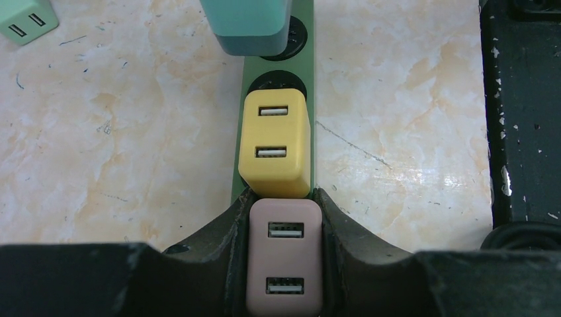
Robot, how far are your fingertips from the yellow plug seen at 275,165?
about 0.045 metres
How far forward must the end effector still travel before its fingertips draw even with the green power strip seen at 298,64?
about 0.077 metres
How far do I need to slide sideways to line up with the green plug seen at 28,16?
left by 0.214 metres
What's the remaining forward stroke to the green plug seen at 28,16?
about 0.160 metres
